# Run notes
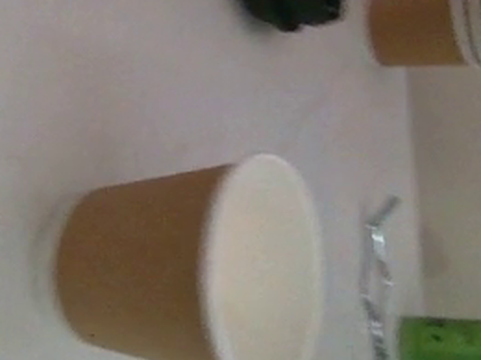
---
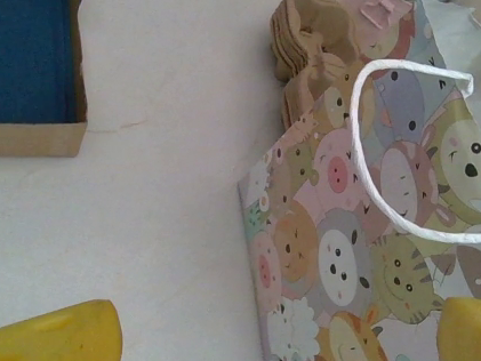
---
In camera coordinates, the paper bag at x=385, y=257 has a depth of 265 millimeters.
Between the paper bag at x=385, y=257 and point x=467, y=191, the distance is 70 millimeters.
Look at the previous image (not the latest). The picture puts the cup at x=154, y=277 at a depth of 251 millimeters.
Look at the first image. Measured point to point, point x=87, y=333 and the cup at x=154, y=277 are 50 millimeters apart.
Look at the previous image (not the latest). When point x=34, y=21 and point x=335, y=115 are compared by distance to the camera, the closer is point x=34, y=21.
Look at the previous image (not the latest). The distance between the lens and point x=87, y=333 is 283 millimeters.
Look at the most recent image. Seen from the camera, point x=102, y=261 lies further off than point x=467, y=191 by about 162 millimeters.
